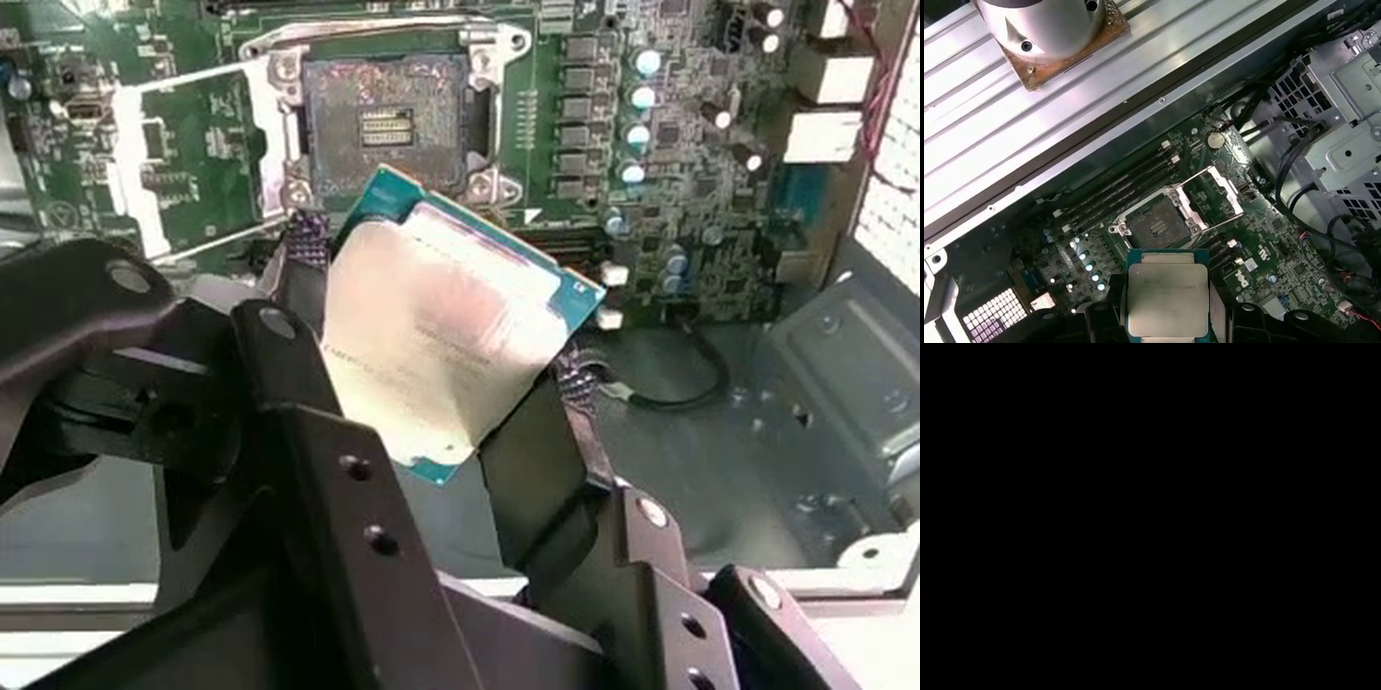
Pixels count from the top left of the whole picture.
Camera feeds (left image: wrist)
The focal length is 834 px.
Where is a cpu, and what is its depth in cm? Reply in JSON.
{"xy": [458, 344], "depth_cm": 14.5}
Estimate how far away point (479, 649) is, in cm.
8.2
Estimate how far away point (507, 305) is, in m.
0.141
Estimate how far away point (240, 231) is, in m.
0.334
